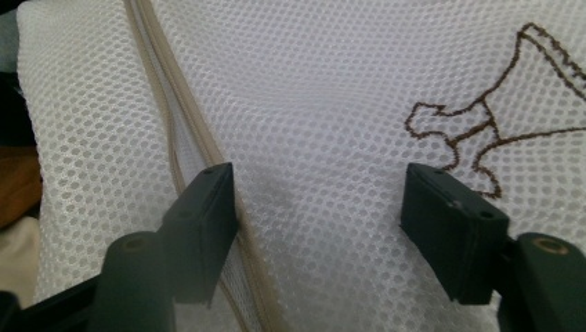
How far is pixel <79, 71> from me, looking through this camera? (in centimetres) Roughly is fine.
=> Roughly 13 cm.
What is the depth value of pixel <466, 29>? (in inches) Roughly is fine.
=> Pixel <466, 29> sits about 5 in away.
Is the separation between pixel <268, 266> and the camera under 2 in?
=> no
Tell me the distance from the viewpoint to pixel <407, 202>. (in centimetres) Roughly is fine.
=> 9 cm.
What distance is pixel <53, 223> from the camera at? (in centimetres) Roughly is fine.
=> 10 cm, roughly.
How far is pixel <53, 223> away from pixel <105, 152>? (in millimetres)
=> Close to 28 mm.
